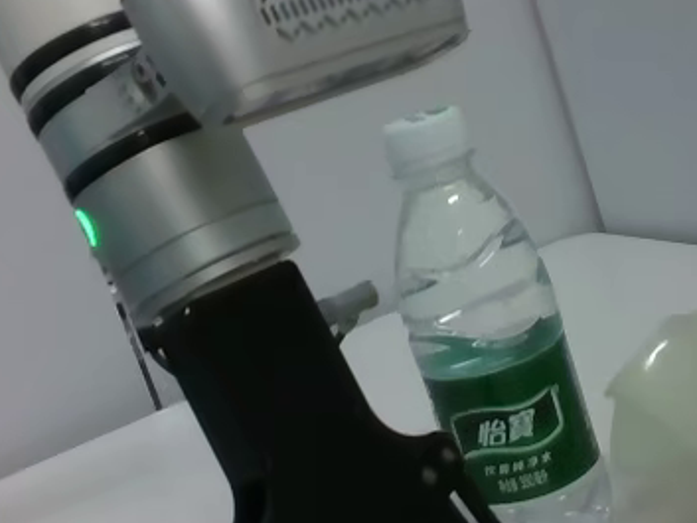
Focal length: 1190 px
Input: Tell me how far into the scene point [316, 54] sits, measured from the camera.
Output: That's 28.5cm.
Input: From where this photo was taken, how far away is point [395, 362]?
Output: Roughly 78.2cm.
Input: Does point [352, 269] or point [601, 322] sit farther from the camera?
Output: Point [352, 269] is farther.
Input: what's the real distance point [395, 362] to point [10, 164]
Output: Somewhere around 29.1cm.
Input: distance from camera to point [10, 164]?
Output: The depth is 82.0cm.
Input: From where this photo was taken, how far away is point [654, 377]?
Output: It's 48.3cm away.
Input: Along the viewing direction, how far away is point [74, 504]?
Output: About 71.9cm from the camera.
